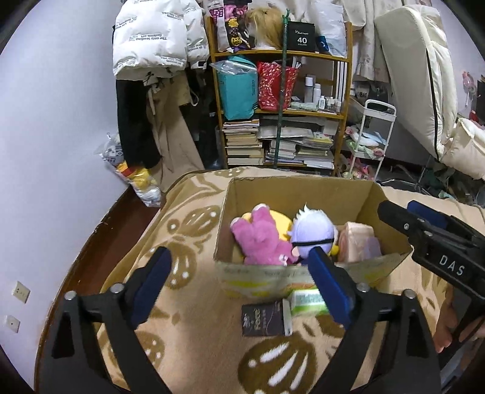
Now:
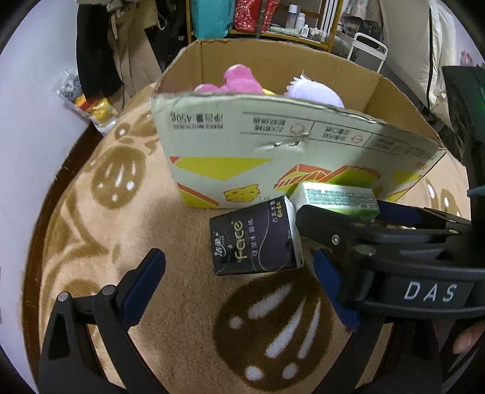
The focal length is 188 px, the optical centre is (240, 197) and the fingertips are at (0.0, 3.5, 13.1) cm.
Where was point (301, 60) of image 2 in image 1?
[307, 188]
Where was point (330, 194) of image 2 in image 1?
[311, 296]
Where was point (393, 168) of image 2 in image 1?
[363, 273]
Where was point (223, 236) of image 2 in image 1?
[248, 316]
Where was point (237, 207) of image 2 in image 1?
[257, 300]
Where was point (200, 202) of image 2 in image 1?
[236, 295]
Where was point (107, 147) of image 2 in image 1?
[162, 239]
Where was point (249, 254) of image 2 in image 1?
[261, 327]
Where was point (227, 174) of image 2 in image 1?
[251, 287]
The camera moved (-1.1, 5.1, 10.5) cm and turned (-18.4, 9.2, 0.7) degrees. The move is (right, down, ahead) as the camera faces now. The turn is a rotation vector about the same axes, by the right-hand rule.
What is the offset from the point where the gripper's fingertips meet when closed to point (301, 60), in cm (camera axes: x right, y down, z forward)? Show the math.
Match in image 1: (307, 188)
Lens distortion: too large to triangulate
Estimated depth ~ 15.9 cm
Right of the camera ~ 6.9 cm
Down from the camera ~ -15.3 cm
Offset = (right, down, depth) - fingertips = (6.9, -15.3, 15.9) - (0.0, 3.5, 13.1) = (6.9, -18.8, 2.8) cm
Would the fingertips close on that exact spot? no
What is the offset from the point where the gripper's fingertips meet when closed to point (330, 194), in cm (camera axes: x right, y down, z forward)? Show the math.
Match in image 1: (311, 296)
Lens distortion: too large to triangulate
Estimated depth ~ 11.9 cm
Right of the camera ~ 6.3 cm
Down from the camera ~ -0.2 cm
Offset = (right, down, depth) - fingertips = (6.3, -0.2, 11.9) - (0.0, 3.5, 13.1) = (6.3, -3.7, -1.2) cm
Would the fingertips close on that exact spot? no
